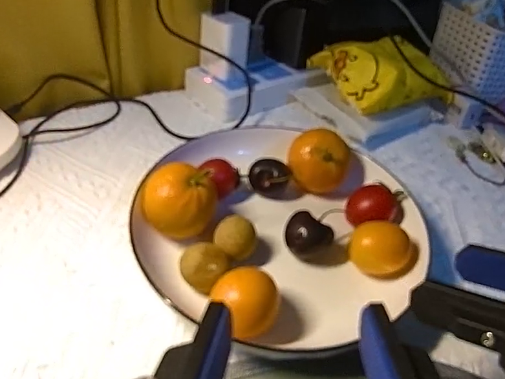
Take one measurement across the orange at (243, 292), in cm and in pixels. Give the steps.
True size ~ 3.5 cm
Edges: (229, 269), (267, 332)
Size in pixels = sqrt((267 - 229)**2 + (332 - 269)**2) = 74 px
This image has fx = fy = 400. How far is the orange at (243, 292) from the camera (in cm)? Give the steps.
Depth = focal length * true size / size in pixels = 400 * 3.5 / 74 = 18.9 cm
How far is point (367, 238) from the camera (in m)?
0.220
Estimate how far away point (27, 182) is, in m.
0.248
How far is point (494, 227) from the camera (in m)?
0.298
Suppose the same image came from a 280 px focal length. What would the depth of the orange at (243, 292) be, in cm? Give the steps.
Depth = focal length * true size / size in pixels = 280 * 3.5 / 74 = 13.2 cm
